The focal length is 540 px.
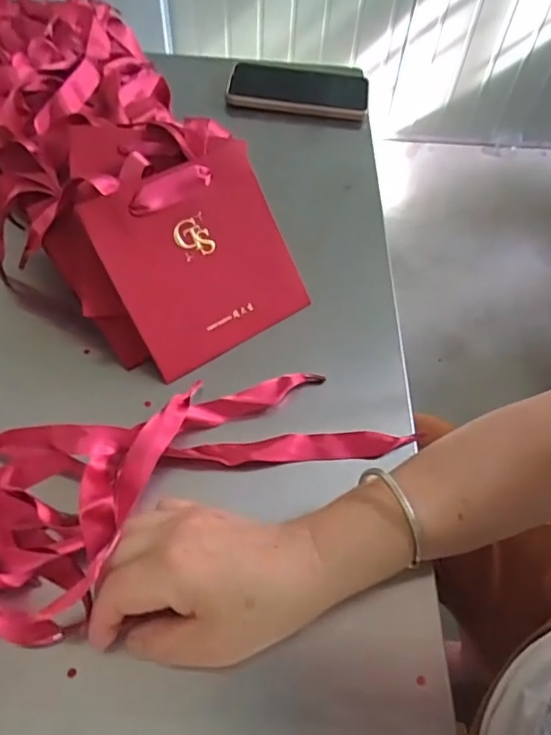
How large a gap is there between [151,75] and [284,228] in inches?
8.40

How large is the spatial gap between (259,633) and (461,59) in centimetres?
206.1

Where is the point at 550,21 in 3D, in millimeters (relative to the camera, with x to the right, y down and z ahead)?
(909, -1141, 1771)

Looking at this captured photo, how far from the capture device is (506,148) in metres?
2.010

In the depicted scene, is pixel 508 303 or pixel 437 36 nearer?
pixel 508 303

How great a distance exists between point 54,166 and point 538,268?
1.621 m

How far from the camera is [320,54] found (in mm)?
2080

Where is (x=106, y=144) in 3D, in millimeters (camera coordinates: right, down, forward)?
(-125, -165, 398)

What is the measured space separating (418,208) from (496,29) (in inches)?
25.84

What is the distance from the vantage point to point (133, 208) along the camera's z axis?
0.382 meters

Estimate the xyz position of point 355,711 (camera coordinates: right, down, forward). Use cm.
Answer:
(6.8, 29.2, 45.5)

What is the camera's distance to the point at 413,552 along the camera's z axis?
29.4cm

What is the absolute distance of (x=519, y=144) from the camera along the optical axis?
201.1cm

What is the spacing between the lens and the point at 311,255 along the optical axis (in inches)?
25.88

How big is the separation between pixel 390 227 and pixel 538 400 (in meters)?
1.428

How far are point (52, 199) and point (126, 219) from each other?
6.7 centimetres

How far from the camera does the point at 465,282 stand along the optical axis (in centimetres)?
161.7

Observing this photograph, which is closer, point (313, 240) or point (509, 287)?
point (313, 240)

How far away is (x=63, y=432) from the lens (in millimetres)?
345

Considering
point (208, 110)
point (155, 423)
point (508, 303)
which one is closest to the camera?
point (155, 423)

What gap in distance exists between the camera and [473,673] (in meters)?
0.659

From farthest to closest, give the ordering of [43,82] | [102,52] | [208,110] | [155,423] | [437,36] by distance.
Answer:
1. [437,36]
2. [208,110]
3. [102,52]
4. [43,82]
5. [155,423]

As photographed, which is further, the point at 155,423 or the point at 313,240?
the point at 313,240
